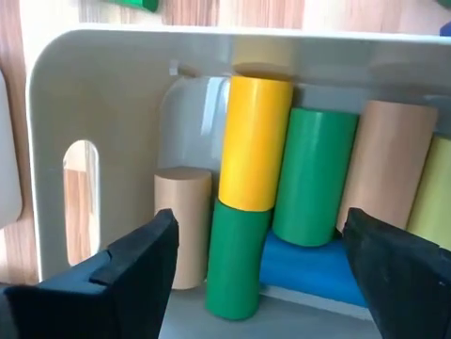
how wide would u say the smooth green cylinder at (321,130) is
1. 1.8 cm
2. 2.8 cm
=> 2
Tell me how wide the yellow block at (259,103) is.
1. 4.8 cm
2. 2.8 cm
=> 2
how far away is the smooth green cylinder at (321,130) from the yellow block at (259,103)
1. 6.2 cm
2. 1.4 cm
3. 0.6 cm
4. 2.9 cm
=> 4
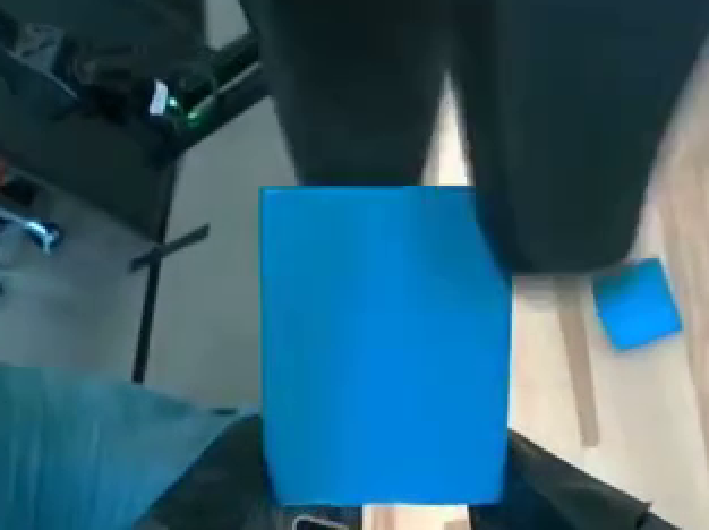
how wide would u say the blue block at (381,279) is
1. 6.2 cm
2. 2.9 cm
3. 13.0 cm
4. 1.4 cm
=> 2
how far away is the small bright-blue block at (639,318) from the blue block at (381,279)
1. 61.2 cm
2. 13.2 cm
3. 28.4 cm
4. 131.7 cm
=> 3
